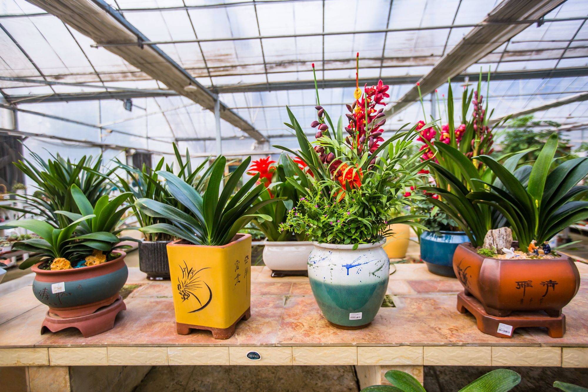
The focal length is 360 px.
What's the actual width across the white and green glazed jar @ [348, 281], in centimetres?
21.4 centimetres or so.

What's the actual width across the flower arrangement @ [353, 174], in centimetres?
44.1 centimetres or so.

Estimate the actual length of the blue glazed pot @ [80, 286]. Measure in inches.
I'd say 10.6 inches.

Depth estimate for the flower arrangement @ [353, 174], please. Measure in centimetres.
It's roughly 94.2 centimetres from the lens.

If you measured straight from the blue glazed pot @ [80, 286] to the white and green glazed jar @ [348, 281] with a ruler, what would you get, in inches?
~29.8 inches

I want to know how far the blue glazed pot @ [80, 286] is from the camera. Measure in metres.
Its depth is about 1.016 metres.

